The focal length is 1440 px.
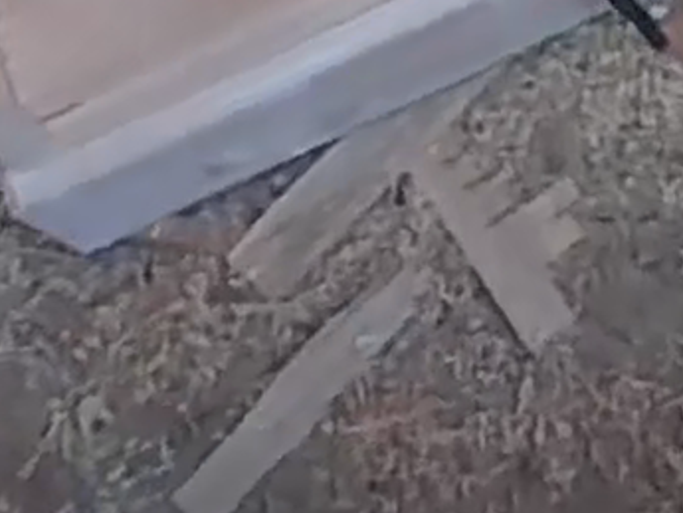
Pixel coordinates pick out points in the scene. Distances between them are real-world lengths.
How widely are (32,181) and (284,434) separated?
18.4 cm

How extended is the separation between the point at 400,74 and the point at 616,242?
143mm

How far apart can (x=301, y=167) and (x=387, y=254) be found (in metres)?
0.072

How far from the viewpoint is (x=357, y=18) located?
0.701m

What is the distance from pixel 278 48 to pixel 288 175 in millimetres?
124

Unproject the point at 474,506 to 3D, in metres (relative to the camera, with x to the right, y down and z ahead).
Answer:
(0.069, 0.129, 0.742)

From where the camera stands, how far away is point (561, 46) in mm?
781

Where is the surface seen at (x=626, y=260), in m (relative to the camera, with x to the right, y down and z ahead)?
(0.149, 0.002, 0.744)

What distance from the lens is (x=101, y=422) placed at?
802mm

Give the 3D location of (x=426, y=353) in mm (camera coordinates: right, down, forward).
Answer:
(45, 51, 766)

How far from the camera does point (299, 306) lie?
2.587ft

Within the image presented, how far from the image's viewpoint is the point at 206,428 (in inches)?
31.09

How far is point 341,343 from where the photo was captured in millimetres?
778

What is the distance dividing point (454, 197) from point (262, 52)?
0.460ft

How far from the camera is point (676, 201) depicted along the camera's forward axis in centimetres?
74.5

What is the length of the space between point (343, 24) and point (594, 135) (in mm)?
155

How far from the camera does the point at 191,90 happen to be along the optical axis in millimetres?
703

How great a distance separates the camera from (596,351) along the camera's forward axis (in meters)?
0.742
